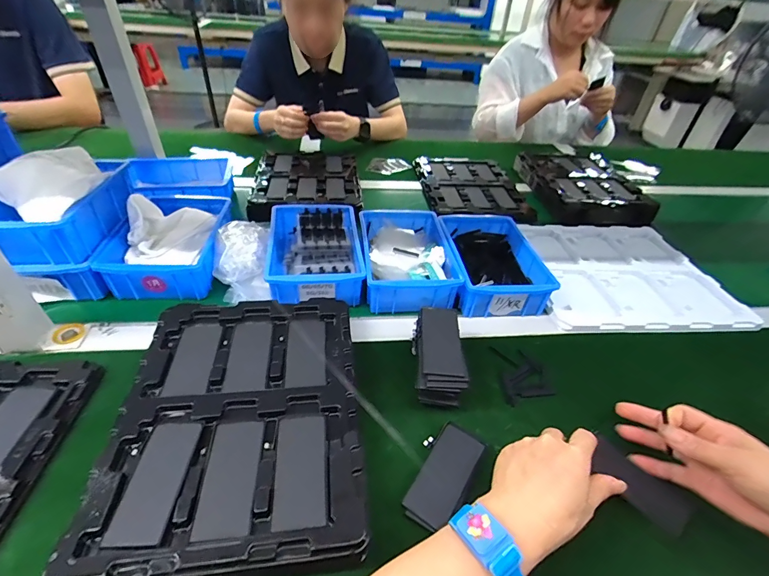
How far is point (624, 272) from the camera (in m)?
0.649
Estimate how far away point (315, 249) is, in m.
0.562
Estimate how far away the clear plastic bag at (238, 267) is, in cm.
55.3
